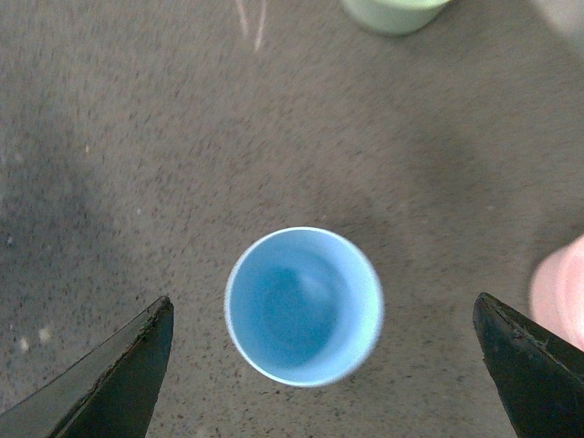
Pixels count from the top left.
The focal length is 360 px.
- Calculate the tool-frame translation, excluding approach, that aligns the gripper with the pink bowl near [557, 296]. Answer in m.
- To line the gripper up with the pink bowl near [557, 296] in its own frame, it should move 0.194 m right and 0.116 m down.
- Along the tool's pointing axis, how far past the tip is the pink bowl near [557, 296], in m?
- Projected onto the approach axis, the distance from the fingertips to the pink bowl near [557, 296] comes to 0.136 m.
